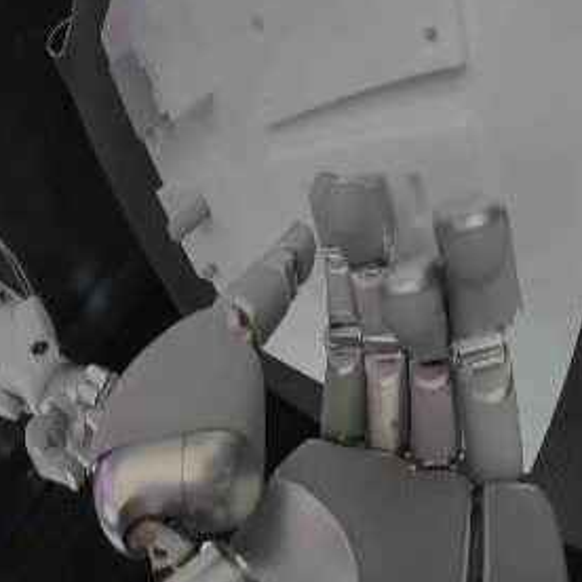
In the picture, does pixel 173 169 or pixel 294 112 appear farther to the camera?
pixel 173 169

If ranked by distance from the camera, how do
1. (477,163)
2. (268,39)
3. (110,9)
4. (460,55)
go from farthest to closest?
(110,9), (268,39), (477,163), (460,55)

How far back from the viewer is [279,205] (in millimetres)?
185

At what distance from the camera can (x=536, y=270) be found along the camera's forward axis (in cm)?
9.4

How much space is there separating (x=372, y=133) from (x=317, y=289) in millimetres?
116

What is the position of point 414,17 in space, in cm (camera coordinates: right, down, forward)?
(4.1, -7.5, 7.3)

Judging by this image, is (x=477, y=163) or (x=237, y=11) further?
(x=237, y=11)

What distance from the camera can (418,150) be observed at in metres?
0.100

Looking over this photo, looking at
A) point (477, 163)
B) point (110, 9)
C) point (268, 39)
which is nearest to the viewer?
point (477, 163)

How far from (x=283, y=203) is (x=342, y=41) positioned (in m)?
0.095

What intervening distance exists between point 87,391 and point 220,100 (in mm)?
229

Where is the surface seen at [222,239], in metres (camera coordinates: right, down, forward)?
(-0.064, -0.038, 0.259)

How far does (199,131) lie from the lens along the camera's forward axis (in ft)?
0.692

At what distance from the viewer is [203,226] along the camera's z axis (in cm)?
27.4

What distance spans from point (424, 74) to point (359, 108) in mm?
34

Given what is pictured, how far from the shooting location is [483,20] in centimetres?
6.3

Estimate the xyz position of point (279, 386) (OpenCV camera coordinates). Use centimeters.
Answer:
(-2.1, 13.2, 47.8)

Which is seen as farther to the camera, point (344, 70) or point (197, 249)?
point (197, 249)

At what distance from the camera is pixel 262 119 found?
15.7cm

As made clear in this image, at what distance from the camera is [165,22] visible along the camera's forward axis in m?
0.140

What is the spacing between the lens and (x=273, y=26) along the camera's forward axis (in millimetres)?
111

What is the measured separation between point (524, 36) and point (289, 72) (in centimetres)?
10.1

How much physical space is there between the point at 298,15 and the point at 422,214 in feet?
0.294
